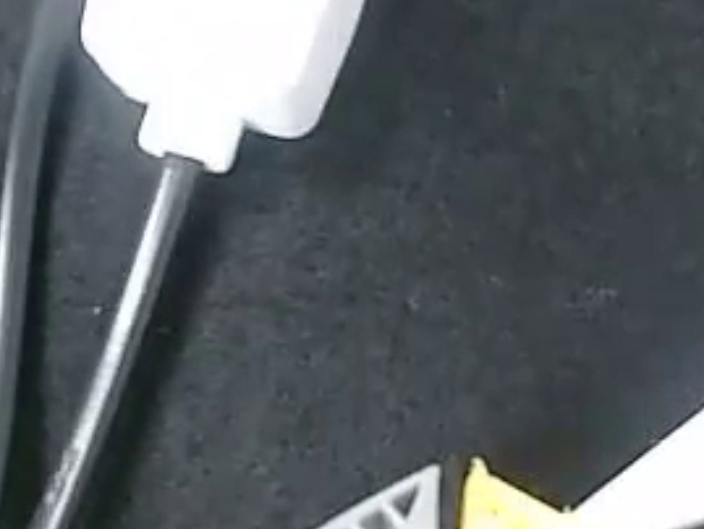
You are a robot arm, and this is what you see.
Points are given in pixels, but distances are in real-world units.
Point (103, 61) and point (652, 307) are 7.4 centimetres apart.
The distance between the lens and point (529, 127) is 15.5 centimetres.
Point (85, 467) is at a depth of 14.7 centimetres.
